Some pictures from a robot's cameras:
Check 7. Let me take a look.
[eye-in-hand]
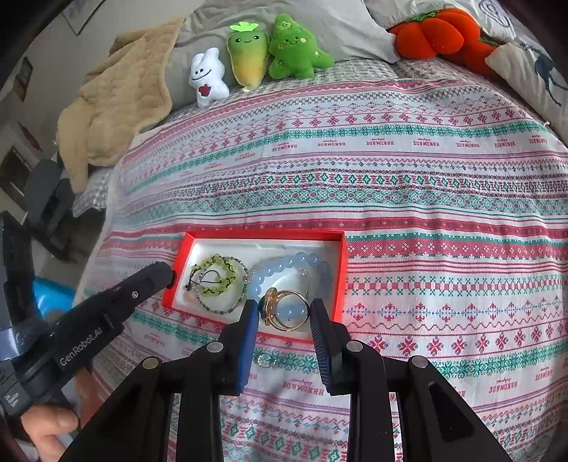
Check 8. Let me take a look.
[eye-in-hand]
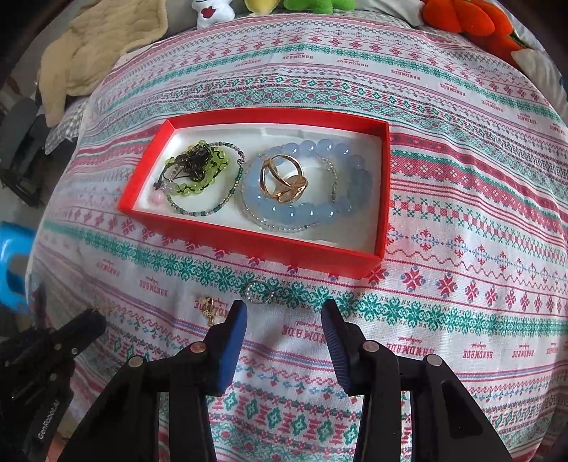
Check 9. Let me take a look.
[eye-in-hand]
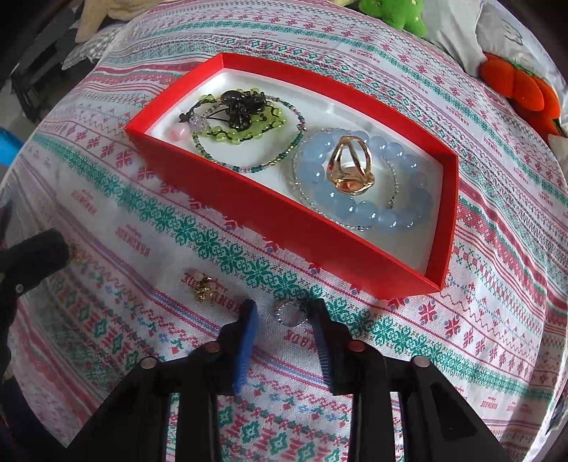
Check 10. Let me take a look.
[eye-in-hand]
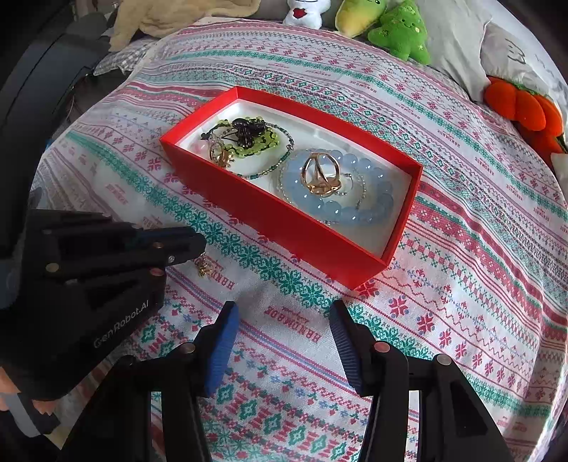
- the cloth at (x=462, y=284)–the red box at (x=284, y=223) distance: 16 cm
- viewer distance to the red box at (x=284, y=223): 13 cm
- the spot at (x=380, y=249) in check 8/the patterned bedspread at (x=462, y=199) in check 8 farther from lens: the patterned bedspread at (x=462, y=199) in check 8
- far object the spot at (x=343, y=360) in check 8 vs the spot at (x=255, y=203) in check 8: the spot at (x=255, y=203) in check 8
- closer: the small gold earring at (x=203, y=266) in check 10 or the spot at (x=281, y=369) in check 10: the spot at (x=281, y=369) in check 10
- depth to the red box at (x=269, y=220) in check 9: 10 cm
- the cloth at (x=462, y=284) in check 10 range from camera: 14 cm
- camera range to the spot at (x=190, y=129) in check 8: 15 cm
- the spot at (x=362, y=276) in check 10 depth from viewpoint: 12 cm
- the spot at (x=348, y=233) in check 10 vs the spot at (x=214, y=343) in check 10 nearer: the spot at (x=214, y=343) in check 10
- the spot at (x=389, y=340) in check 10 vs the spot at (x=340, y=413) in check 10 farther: the spot at (x=389, y=340) in check 10
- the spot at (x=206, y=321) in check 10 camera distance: 14 cm
